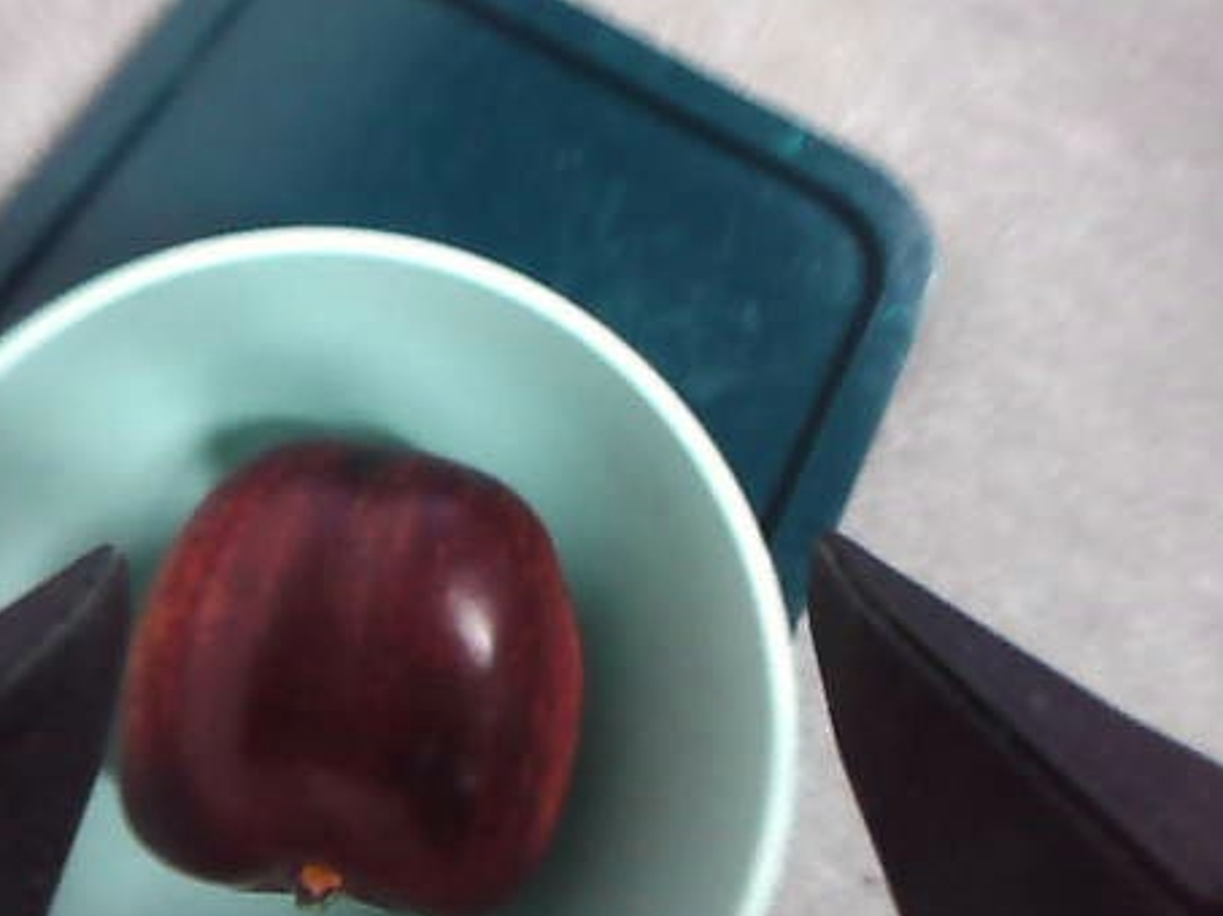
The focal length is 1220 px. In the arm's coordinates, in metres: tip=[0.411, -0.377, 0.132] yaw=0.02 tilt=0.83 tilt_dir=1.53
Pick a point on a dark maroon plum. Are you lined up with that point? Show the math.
Dark maroon plum: at (352, 676)
Where the gripper would land if lowered vertically: (463, 656)
Offset right in the image ≈ -0.014 m
Offset up in the image ≈ -0.003 m
Image right, in the arm's axes = (cos(yaw), sin(yaw)) = (cos(0.02), sin(0.02)) = (1.000, 0.020)
Image up, in the arm's axes = (-sin(yaw), cos(yaw)) = (-0.020, 1.000)
Move = offset right * image right + offset up * image up = -0.014 * (1.000, 0.020) + (-0.003) * (-0.020, 1.000) = (-0.014, -0.003) m
Goal = tip + move = (0.411, -0.377) + (-0.014, -0.003) = (0.397, -0.380) m
Length of the move = sqrt((-0.014)^2 + (-0.003)^2) = 0.014 m
Lined up (within 0.02 m)? 0.014 < 0.02, so yes
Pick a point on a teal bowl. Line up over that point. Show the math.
Teal bowl: at (670, 522)
Where the gripper would land if lowered vertically: (463, 656)
Offset right in the image ≈ 0.032 m
Offset up in the image ≈ 0.021 m
Image right, in the arm's axes = (cos(yaw), sin(yaw)) = (cos(0.02), sin(0.02)) = (1.000, 0.020)
Image up, in the arm's axes = (-sin(yaw), cos(yaw)) = (-0.020, 1.000)
Move = offset right * image right + offset up * image up = 0.032 * (1.000, 0.020) + 0.021 * (-0.020, 1.000) = (0.032, 0.022) m
Goal = tip + move = (0.411, -0.377) + (0.032, 0.022) = (0.443, -0.355) m
Length of the move = sqrt(0.032^2 + 0.022^2) = 0.039 m
Lined up to begin with (within 0.02 m)? 0.039 >= 0.02, so no
